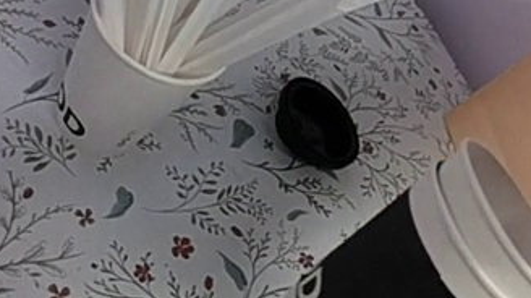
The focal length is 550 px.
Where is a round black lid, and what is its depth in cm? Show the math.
Pixel: (318, 120)
Opposite edges: (286, 84), (342, 167)
Apparent size = √((342 - 286)² + (167 - 84)²) = 100 px
Physical size ≈ 8.6 cm
Distance from the camera = focal length × physical size / apparent size = 550 × 8.6 / 100 = 47.3 cm
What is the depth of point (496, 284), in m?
0.21
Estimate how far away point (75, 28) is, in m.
0.39
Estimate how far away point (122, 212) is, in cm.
33.3
